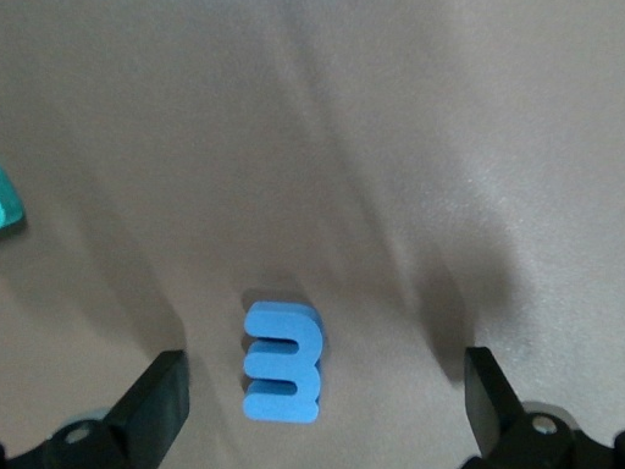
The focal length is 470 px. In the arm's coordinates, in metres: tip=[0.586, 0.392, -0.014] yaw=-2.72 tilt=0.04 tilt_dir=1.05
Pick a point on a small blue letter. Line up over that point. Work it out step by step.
Small blue letter: pixel (283, 360)
Where the gripper would land: (326, 354)
Gap right in the image ≈ -0.012 m
Gap up in the image ≈ 0.008 m
Image right, in the arm's axes = (cos(yaw), sin(yaw)) = (cos(-2.72), sin(-2.72)) = (-0.912, -0.409)
Image up, in the arm's axes = (-sin(yaw), cos(yaw)) = (0.409, -0.912)
Move = gap right * image right + gap up * image up = -0.012 * (-0.912, -0.409) + 0.008 * (0.409, -0.912) = (0.014, -0.002) m
Target = tip + move = (0.586, 0.392) + (0.014, -0.002) = (0.600, 0.390) m
Length of the move = sqrt(0.014^2 + (-0.002)^2) = 0.014 m
Lined up to begin with (within 0.02 m)? 0.014 < 0.02, so yes
